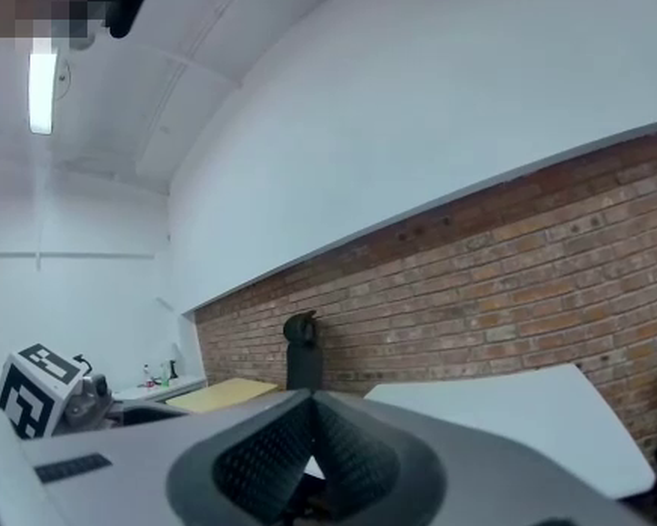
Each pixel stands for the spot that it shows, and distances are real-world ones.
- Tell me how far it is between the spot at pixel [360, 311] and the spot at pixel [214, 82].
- 194.9cm
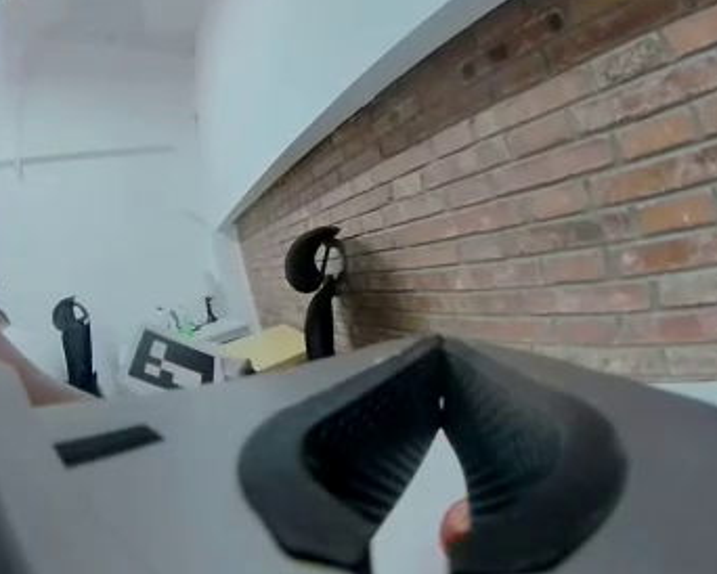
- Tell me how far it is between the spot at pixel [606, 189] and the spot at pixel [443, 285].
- 41.3cm
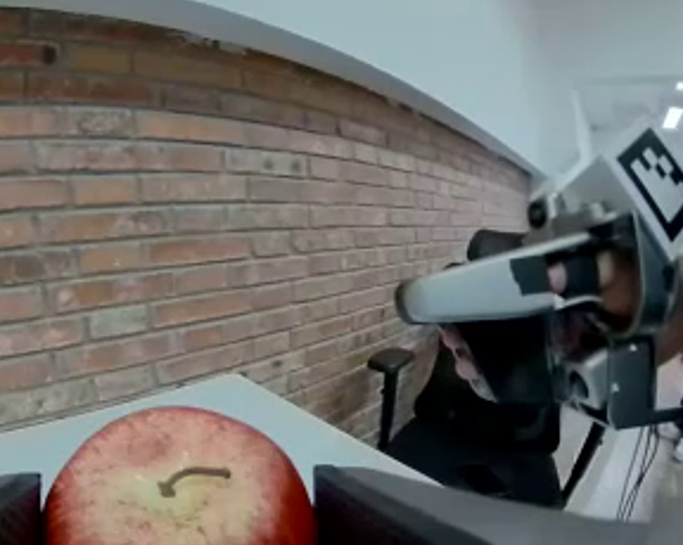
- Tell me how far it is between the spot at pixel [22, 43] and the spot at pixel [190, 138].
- 32.5cm
